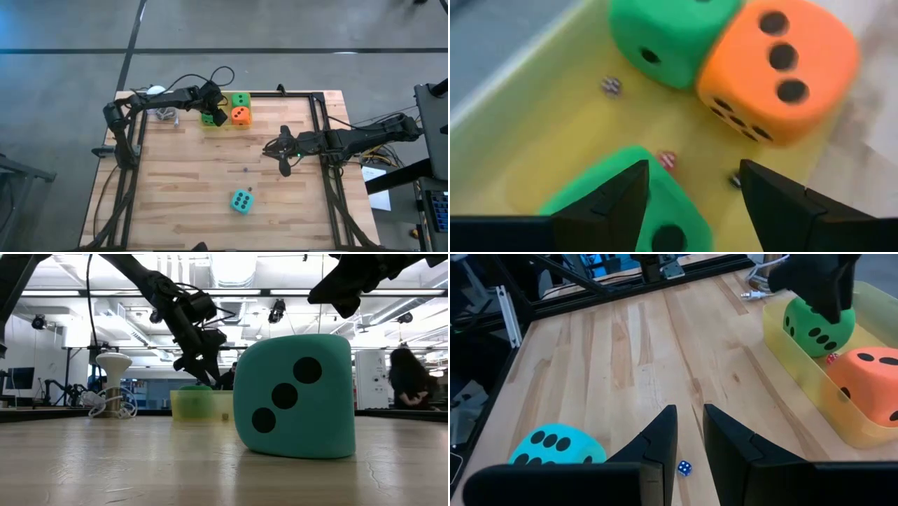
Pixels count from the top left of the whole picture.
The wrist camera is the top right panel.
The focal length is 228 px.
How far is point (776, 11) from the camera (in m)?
0.143
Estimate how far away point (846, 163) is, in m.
0.219
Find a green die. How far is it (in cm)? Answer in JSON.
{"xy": [668, 203], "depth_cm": 11.7}
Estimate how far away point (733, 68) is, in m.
0.137
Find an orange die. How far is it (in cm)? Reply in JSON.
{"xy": [779, 66], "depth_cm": 13.6}
